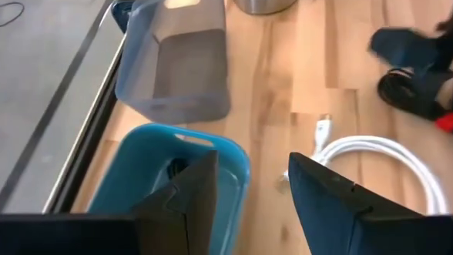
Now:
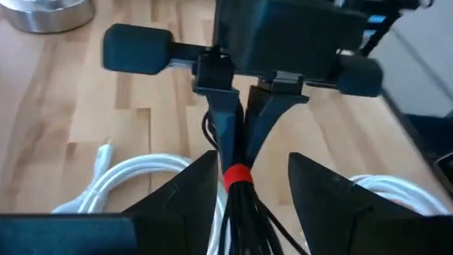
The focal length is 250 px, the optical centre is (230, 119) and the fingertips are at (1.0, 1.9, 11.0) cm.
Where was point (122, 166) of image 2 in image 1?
[343, 142]
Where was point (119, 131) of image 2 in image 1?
[331, 108]
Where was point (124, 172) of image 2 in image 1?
[344, 146]
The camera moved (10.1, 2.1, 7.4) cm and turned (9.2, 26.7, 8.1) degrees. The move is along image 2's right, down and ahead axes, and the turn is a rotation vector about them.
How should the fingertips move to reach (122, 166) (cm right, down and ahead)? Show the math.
Match in image 1: (343, 142)
Lens distortion: small
With the camera's turn undone = (343, 142) rotated by (-9.2, -26.7, -8.1) degrees = (226, 173)
Disparity in x = 226 - 122 = 104 px
Pixels from centre = 226 - 230 = -4 px
Depth = (focal length * move right - pixels from centre * move ahead) / disparity = (250 * 10.1 - (-4) * 7.4) / 104 = (2525 - (-29.6)) / 104 = 2554.6 / 104 = 24.6 cm
Right of the camera = (x - centre x) * depth / focal length = (122 - 230) * 24.6 / 250 = -10.6 cm
Down from the camera = (y - centre y) * depth / focal length = (166 - 119) * 24.6 / 250 = 4.6 cm
From the fingertips = (right, down, depth) - fingertips = (-10.6, 4.6, 24.6) - (1.0, 1.9, 11.0) = (-11.6, 2.7, 13.6) cm
Between the fingers? no
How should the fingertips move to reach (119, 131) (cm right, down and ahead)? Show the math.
Match in image 1: (331, 108)
Lens distortion: small
With the camera's turn undone = (331, 108) rotated by (-9.2, -26.7, -8.1) degrees = (210, 143)
Disparity in x = 210 - 119 = 91 px
Pixels from centre = 210 - 230 = -20 px
Depth = (focal length * move right - pixels from centre * move ahead) / disparity = (250 * 10.1 - (-20) * 7.4) / 91 = (2525 - (-148)) / 91 = 2673 / 91 = 29.4 cm
Right of the camera = (x - centre x) * depth / focal length = (119 - 230) * 29.4 / 250 = -13.1 cm
Down from the camera = (y - centre y) * depth / focal length = (131 - 119) * 29.4 / 250 = 1.4 cm
From the fingertips = (right, down, depth) - fingertips = (-13.1, 1.4, 29.4) - (1.0, 1.9, 11.0) = (-14.1, -0.5, 18.4) cm
Between the fingers? no
